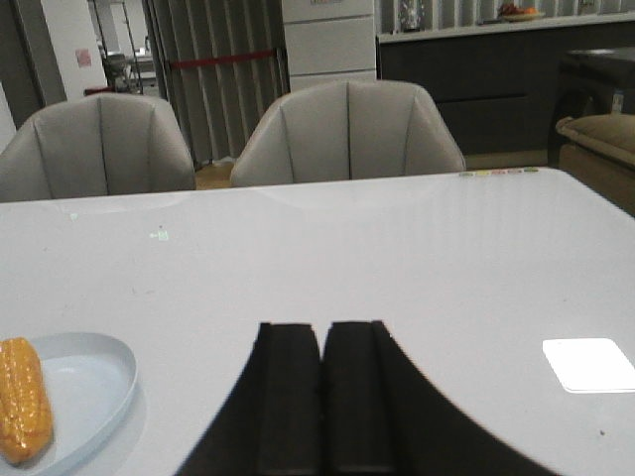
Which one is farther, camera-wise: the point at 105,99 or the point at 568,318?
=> It's the point at 105,99.
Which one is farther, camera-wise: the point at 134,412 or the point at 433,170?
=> It's the point at 433,170.
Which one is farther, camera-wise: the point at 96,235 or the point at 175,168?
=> It's the point at 175,168.
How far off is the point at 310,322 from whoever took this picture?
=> Looks like 47.7cm.
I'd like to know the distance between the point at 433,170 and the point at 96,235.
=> Roughly 63.1cm in a straight line.
